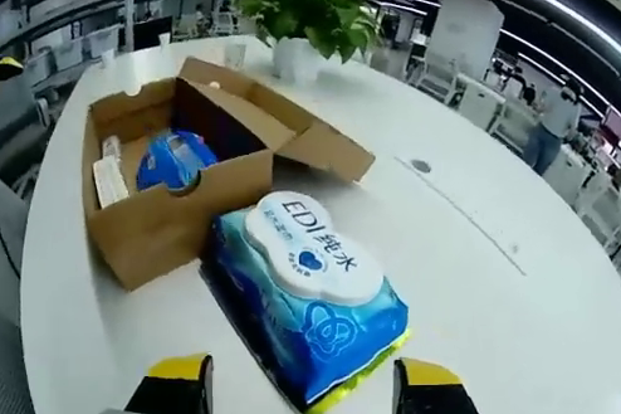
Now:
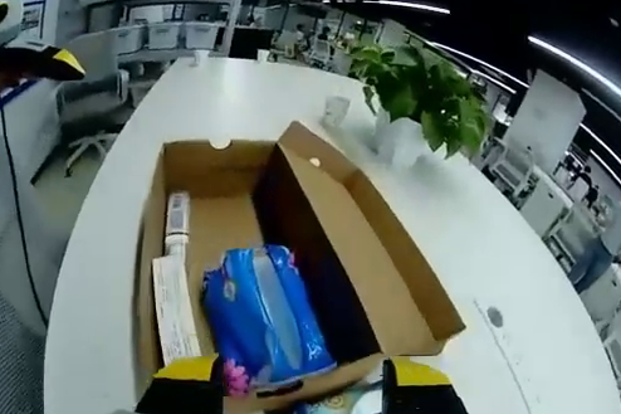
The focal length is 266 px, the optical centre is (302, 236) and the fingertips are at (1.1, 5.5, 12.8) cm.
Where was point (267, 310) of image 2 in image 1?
[177, 157]
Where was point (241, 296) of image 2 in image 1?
[159, 160]
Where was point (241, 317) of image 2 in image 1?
[161, 172]
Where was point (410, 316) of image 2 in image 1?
[309, 149]
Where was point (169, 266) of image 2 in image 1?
[104, 162]
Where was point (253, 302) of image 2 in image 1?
[167, 159]
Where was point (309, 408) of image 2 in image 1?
[224, 215]
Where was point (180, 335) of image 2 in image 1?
[114, 193]
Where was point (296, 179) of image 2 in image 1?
[199, 93]
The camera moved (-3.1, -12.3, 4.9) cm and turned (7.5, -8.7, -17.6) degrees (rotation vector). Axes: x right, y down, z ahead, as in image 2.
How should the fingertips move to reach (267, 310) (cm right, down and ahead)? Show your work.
Same point in image 1: (177, 157)
Lens distortion: too large to triangulate
Depth: about 19.2 cm
Right of the camera: about -2.7 cm
Down from the camera: about 5.5 cm
Offset = (right, down, depth) - fingertips = (-2.7, 5.5, 19.2) - (1.1, 5.5, 12.8) = (-3.8, 0.0, 6.4) cm
Between the fingers? no
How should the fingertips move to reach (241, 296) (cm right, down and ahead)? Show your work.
Same point in image 1: (159, 160)
Lens distortion: too large to triangulate
Depth: about 20.0 cm
Right of the camera: about -4.7 cm
Down from the camera: about 4.7 cm
Offset = (right, down, depth) - fingertips = (-4.7, 4.7, 20.0) - (1.1, 5.5, 12.8) = (-5.8, -0.8, 7.2) cm
Between the fingers? no
